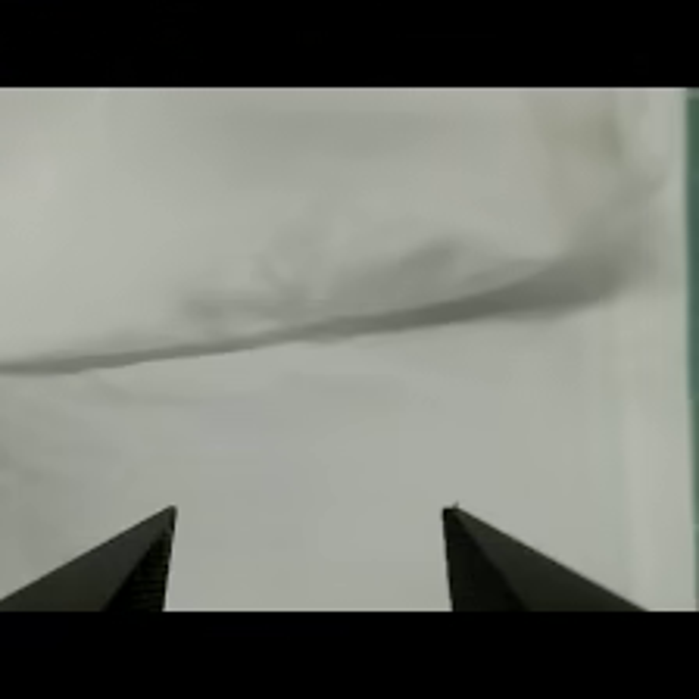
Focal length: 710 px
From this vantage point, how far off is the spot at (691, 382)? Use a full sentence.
The distance between the lens and the spot at (691, 382) is 20.1 cm.
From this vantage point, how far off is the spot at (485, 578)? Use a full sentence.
The distance between the lens and the spot at (485, 578) is 16.4 cm.
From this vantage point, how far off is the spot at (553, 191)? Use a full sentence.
The distance between the lens and the spot at (553, 191) is 20.8 cm.
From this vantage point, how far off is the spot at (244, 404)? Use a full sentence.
The distance between the lens and the spot at (244, 404) is 29.8 cm.
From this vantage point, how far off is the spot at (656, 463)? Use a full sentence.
The distance between the lens and the spot at (656, 463) is 21.2 cm.
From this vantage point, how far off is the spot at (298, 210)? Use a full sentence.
The distance between the lens and the spot at (298, 210) is 26.0 cm.
